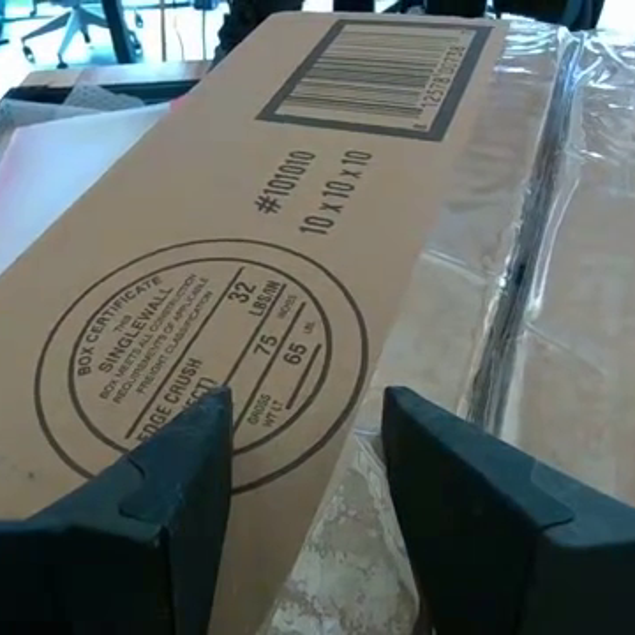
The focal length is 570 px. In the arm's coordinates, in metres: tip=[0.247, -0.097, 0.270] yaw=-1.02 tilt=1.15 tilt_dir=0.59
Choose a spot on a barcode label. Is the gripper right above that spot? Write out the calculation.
Barcode label: at (380, 80)
Spot straight below the gripper: (300, 452)
Gap right in the picture ≈ 0.041 m
Gap up in the picture ≈ 0.159 m
Picture right, in the arm's axes = (cos(yaw), sin(yaw)) = (cos(-1.02), sin(-1.02)) = (0.523, -0.852)
Picture up, in the arm's axes = (-sin(yaw), cos(yaw)) = (0.852, 0.523)
Move = gap right · picture right + gap up · picture up = 0.041 · (0.523, -0.852) + 0.159 · (0.852, 0.523) = (0.157, 0.048) m
Goal = tip + move = (0.247, -0.097) + (0.157, 0.048) = (0.404, -0.049) m
Length of the move = √(0.157² + 0.048²) = 0.164 m
Lined up (within 0.02 m)? 0.164 ≥ 0.02, so no
